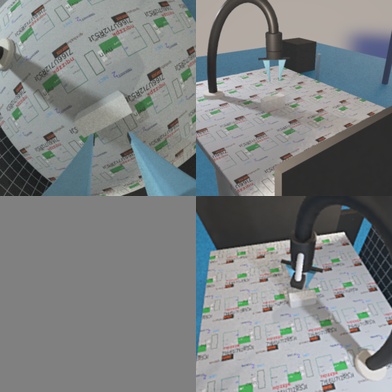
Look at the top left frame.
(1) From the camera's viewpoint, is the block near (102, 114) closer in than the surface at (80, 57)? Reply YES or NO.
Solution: YES
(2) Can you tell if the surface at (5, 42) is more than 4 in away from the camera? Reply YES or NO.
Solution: YES
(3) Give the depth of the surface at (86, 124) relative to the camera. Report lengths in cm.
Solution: 18.2 cm
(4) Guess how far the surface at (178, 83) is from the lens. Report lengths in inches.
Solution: 8.3 in
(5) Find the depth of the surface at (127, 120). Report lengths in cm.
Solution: 23.2 cm
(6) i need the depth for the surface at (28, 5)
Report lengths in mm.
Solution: 169 mm
